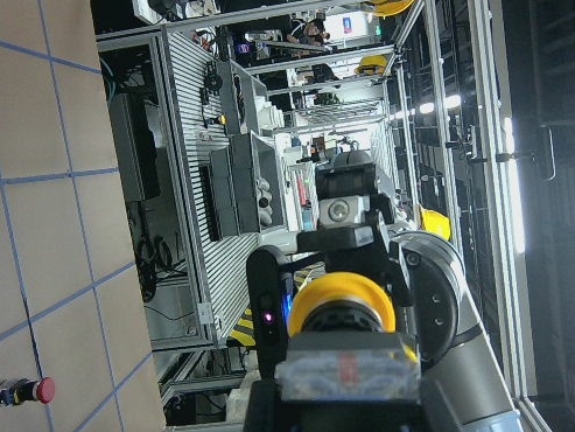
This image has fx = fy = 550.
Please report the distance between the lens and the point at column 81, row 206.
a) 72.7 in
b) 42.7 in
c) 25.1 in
b
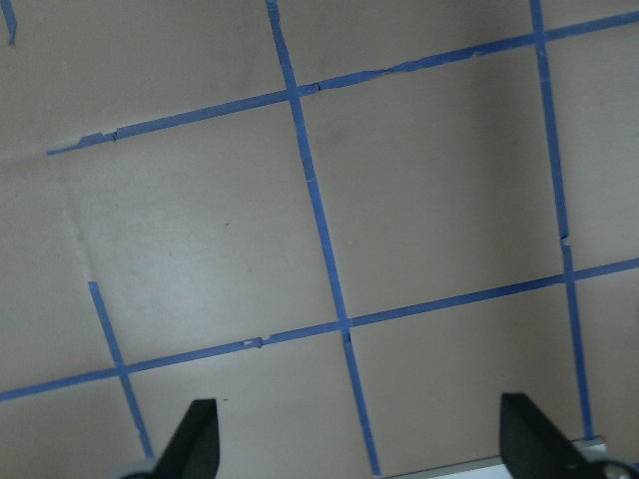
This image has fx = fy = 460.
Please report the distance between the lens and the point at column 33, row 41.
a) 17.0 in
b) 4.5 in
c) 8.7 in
a
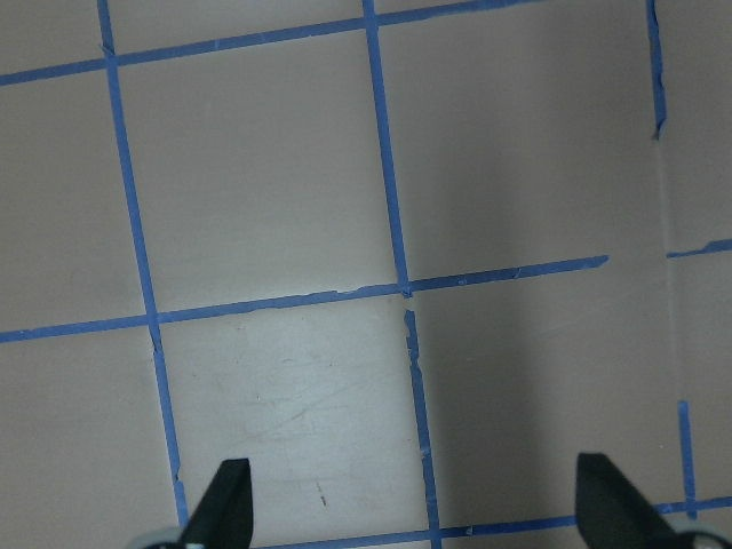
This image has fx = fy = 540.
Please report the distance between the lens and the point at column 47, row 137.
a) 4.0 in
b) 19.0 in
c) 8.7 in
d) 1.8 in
b
